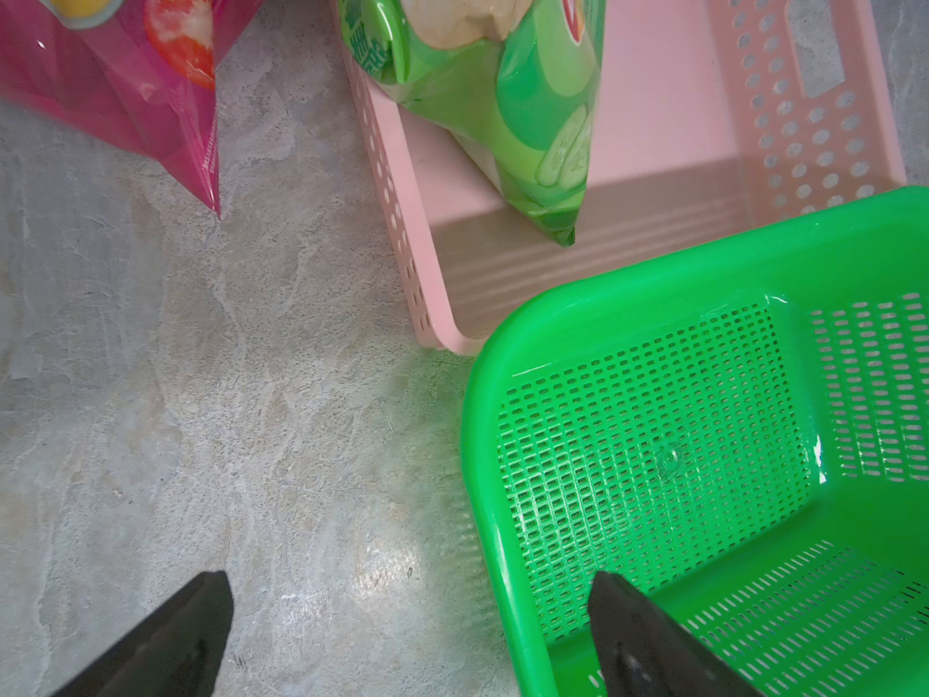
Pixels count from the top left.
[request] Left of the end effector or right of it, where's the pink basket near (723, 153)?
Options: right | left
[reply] right
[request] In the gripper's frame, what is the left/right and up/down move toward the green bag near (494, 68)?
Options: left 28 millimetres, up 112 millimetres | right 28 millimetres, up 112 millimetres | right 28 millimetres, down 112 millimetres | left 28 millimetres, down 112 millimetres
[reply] right 28 millimetres, up 112 millimetres
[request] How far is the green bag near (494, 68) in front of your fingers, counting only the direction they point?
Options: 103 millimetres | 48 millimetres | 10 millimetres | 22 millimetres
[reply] 103 millimetres
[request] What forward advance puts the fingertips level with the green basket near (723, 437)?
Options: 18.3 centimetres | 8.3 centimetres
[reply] 18.3 centimetres
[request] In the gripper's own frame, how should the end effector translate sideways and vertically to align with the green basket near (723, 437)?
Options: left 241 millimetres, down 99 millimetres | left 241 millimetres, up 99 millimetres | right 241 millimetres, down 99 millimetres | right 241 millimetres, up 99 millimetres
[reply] right 241 millimetres, down 99 millimetres
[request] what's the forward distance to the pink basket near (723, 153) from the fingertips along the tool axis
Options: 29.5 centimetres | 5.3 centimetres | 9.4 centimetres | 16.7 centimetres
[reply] 29.5 centimetres
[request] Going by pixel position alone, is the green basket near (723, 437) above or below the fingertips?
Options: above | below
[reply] above
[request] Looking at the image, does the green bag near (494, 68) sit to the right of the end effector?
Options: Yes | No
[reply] Yes
